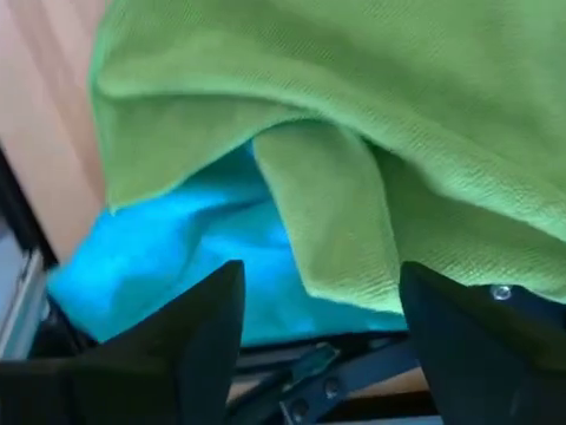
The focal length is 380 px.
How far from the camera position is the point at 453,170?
14.4 centimetres

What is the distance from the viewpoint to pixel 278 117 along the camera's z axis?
0.163 metres

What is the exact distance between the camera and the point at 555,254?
142 mm

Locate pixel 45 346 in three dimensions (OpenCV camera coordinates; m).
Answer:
(-0.185, 0.104, 0.304)

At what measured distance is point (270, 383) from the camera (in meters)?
0.200

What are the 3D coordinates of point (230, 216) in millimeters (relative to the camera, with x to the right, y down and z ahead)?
(-30, 2, 227)

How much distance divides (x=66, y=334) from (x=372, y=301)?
272 mm

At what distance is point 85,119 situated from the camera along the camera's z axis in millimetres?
258

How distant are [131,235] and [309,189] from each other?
0.144 metres

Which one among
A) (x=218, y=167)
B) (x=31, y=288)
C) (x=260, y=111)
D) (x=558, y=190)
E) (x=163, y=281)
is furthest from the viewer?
(x=31, y=288)

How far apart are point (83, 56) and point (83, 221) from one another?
4.47 inches

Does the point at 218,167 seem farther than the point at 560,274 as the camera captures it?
Yes

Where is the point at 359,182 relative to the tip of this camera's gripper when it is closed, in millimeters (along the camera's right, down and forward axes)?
(18, -31, 49)

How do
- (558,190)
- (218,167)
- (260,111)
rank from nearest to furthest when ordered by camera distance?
(558,190)
(260,111)
(218,167)

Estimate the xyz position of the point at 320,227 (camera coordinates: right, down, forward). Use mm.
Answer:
(16, 6, 162)

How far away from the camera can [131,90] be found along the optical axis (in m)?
0.212

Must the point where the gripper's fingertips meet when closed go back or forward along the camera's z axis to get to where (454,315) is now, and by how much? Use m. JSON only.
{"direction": "back", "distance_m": 0.031}

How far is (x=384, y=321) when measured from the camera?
0.658 ft

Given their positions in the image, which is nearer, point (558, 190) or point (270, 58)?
point (558, 190)

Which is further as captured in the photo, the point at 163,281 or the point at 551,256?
the point at 163,281

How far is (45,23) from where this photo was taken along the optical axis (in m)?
0.248

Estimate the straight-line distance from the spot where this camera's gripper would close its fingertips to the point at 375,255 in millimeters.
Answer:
50

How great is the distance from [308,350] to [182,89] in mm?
156

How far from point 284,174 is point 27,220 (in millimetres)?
243

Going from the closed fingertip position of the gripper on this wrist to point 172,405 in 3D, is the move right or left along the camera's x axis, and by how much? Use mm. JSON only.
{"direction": "left", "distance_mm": 30}

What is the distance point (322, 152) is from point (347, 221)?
30 millimetres

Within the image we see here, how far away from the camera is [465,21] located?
0.156 metres
